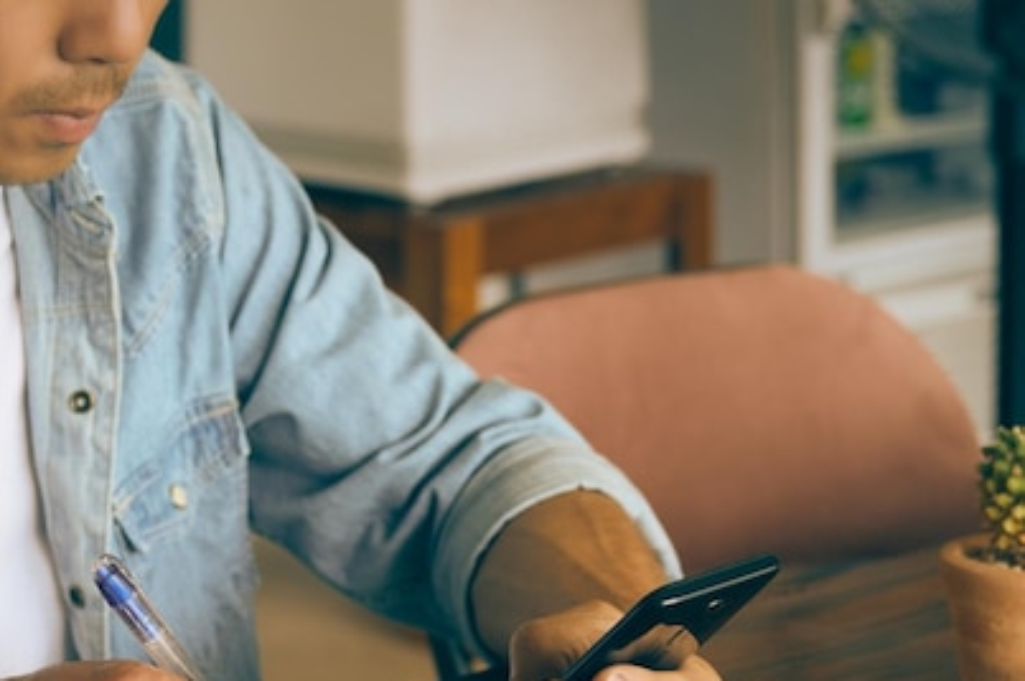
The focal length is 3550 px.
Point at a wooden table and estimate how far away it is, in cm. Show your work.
Pixel: (522, 229)
Endpoints: (364, 250), (710, 209)
Span in the image = √((710 - 364)² + (250 - 209)²) = 348 px
True span ≈ 30.0 cm
Distance from the camera = focal length · true span / span in the image = 3550 · 30.0 / 348 = 306.0 cm
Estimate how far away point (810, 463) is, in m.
2.014
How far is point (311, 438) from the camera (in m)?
1.773
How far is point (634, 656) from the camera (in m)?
1.408
